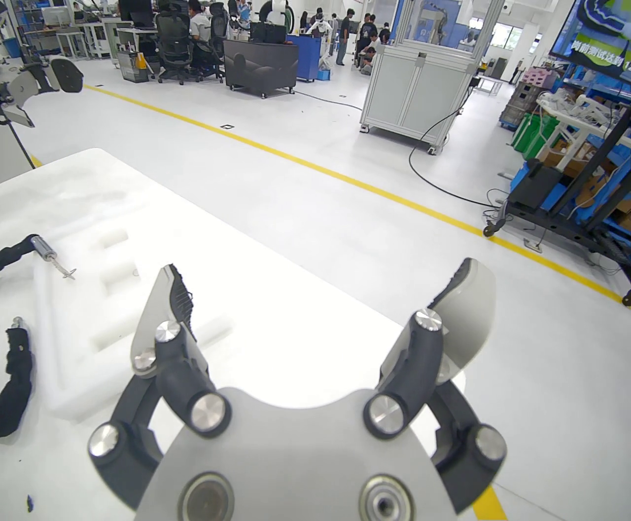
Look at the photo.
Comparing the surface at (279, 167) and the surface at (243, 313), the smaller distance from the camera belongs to the surface at (243, 313).
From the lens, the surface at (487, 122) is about 3.92 m away.
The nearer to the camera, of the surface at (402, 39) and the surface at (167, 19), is the surface at (402, 39).
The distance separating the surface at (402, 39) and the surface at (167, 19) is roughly 2.89 m.
